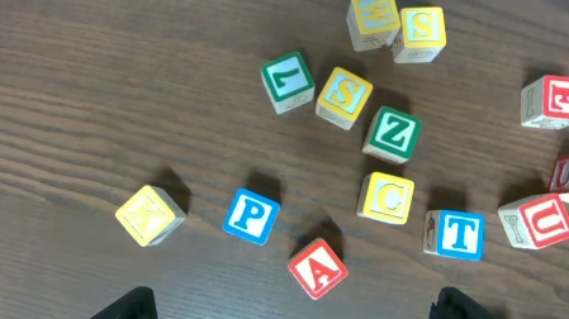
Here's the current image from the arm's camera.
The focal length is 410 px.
With 12 o'clock as straight ahead, which is closer to the direction of the yellow cube @ (387, 190) for a viewer at the camera looking where it looks: 3 o'clock or 9 o'clock? 3 o'clock
After a vertical flip (top swapped with bottom), which half of the image would the yellow block @ (373, 5) be in, left or right? right
